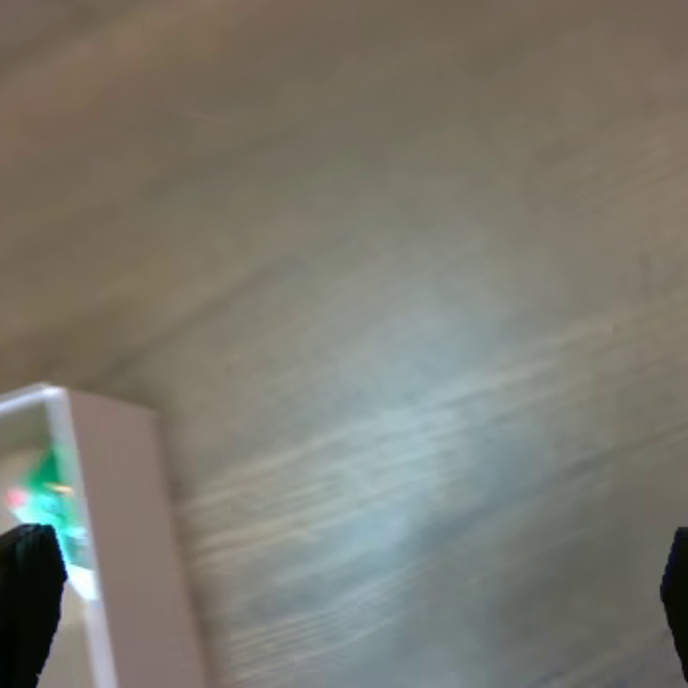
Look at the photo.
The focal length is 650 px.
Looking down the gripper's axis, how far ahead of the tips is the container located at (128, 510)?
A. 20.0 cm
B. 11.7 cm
A.
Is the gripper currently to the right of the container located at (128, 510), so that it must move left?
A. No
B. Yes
B.
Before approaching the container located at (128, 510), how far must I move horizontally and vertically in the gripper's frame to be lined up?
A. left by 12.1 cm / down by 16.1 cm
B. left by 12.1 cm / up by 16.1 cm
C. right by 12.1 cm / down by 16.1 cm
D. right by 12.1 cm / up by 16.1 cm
A.
